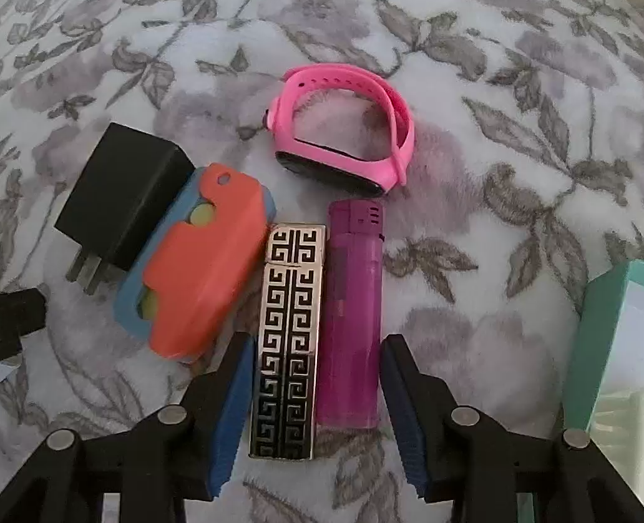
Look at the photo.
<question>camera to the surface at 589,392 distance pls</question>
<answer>approximately 3.9 in</answer>
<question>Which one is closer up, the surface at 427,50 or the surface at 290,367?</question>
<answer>the surface at 290,367</answer>
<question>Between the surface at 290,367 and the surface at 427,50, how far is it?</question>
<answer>approximately 6.7 in</answer>
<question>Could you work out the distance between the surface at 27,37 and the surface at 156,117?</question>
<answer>approximately 9.1 in</answer>
